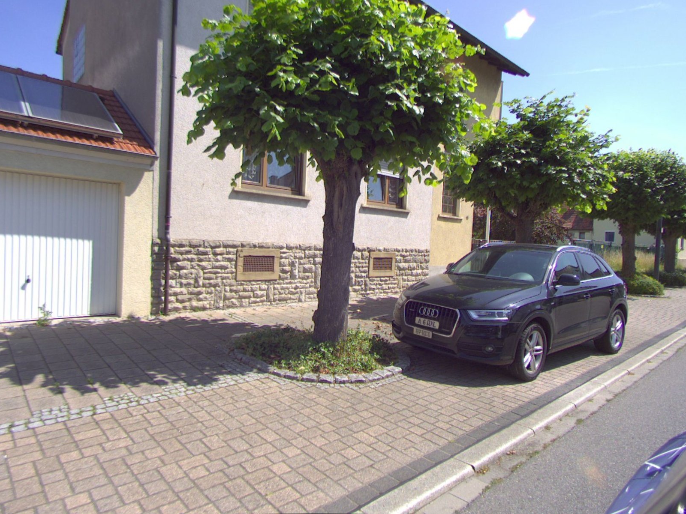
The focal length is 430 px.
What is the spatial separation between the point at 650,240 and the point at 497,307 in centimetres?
4456

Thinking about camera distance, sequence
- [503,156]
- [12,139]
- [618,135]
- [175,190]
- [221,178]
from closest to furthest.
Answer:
[12,139] → [175,190] → [221,178] → [503,156] → [618,135]

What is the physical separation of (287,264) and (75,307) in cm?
400

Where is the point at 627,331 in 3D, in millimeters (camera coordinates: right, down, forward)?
(5336, 1356, 8407)

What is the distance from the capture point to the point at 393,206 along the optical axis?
11579mm

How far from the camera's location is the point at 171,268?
7.25 m

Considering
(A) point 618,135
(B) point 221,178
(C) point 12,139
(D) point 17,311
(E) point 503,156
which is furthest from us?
(A) point 618,135

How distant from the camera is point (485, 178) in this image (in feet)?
29.0

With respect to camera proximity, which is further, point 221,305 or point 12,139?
point 221,305

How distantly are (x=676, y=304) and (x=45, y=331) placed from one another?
610 inches

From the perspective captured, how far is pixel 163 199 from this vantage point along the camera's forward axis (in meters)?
7.11

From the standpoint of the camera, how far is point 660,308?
11.8m

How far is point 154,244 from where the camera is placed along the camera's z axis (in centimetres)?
703

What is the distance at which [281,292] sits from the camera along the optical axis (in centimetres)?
892

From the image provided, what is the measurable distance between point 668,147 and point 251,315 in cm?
1517

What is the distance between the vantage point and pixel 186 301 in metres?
7.46

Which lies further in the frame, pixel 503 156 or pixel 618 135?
pixel 618 135

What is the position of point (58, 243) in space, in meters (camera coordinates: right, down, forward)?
(-4.37, -0.21, 6.28)

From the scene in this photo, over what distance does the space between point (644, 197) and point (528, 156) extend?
8731 mm

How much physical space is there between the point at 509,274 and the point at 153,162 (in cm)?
611

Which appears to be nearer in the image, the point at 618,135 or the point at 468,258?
the point at 468,258

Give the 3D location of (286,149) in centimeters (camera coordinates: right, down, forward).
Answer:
(-66, -120, 490)

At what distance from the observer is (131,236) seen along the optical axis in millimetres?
6776
